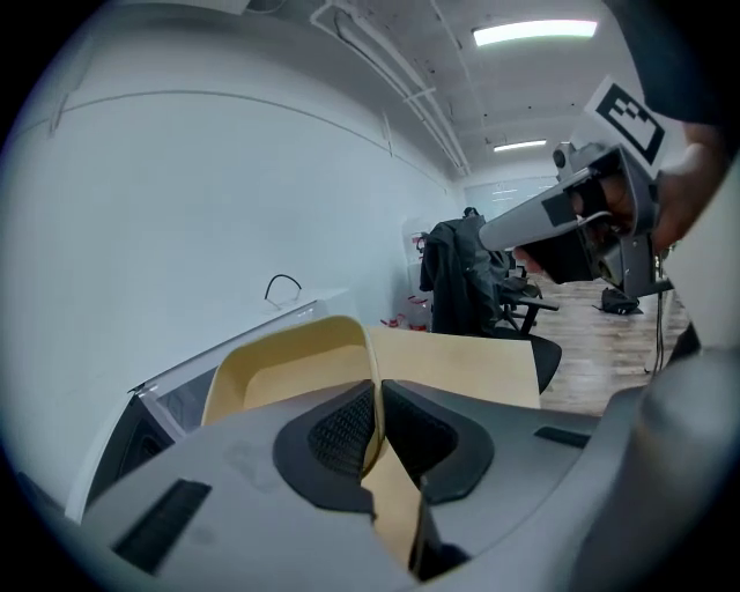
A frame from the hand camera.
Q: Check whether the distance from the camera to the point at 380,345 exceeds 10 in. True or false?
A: true
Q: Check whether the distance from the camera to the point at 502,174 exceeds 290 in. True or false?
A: false
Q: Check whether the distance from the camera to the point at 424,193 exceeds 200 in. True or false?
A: false
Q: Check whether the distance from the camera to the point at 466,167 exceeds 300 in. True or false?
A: false
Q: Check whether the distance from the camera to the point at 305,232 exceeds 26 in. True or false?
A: true
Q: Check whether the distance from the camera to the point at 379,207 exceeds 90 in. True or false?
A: false
